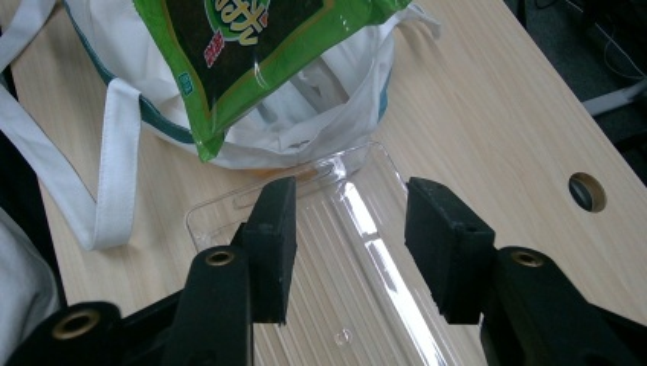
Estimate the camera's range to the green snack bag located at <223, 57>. 16.4 cm.
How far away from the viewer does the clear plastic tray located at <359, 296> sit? 29.5 cm.
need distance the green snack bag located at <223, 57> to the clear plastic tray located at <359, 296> 22.5 cm.
